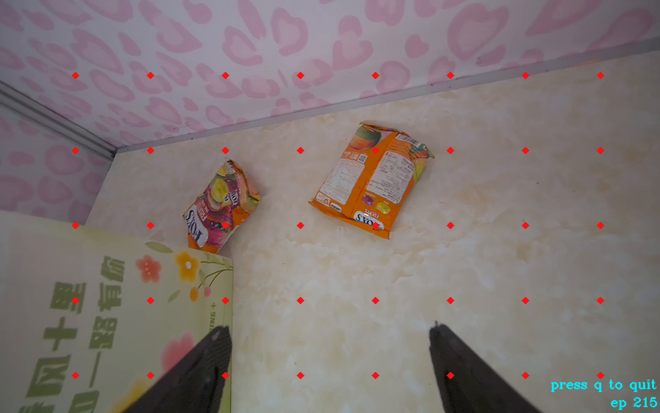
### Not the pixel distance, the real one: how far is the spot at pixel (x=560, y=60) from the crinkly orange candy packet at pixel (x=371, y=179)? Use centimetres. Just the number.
32.8

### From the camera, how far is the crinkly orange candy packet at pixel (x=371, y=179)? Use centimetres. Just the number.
32.2

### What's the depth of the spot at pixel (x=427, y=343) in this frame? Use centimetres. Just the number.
26.5

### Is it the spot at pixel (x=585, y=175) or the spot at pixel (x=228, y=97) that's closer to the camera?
spot at pixel (x=585, y=175)

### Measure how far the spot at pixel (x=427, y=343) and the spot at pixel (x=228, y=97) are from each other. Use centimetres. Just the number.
52.1

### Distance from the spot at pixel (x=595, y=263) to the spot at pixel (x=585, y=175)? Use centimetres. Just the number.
9.8

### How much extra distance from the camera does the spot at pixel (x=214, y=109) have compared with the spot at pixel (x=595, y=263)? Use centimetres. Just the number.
26.2

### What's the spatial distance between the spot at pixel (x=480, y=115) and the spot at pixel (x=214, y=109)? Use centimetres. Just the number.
50.7

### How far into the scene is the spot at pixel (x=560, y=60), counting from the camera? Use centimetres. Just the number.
34.0

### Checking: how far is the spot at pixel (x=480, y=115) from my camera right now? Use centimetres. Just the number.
34.1

